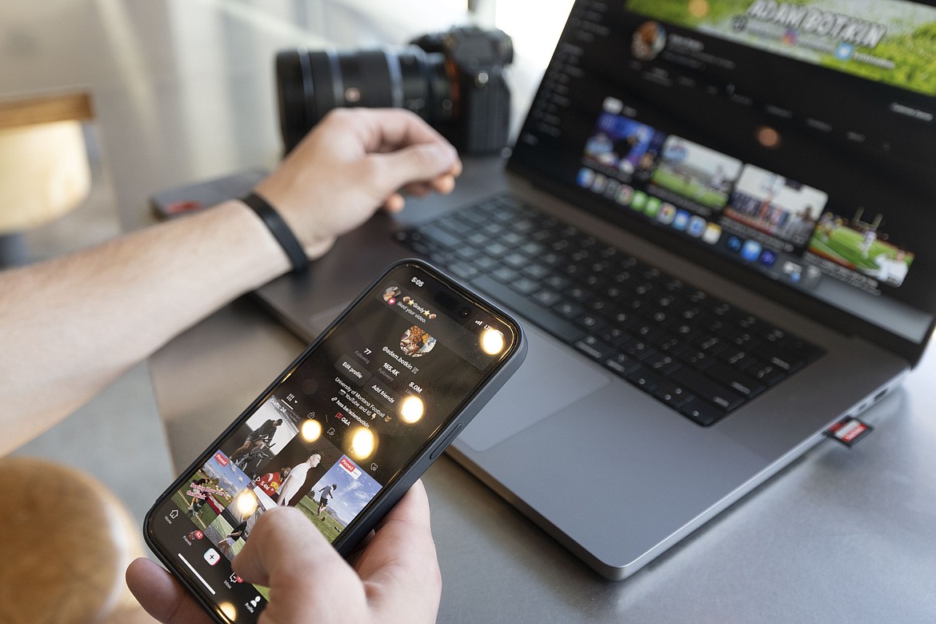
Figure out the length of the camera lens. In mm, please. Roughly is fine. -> around 118 millimetres
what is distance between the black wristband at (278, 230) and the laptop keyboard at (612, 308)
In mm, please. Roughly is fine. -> around 193 millimetres
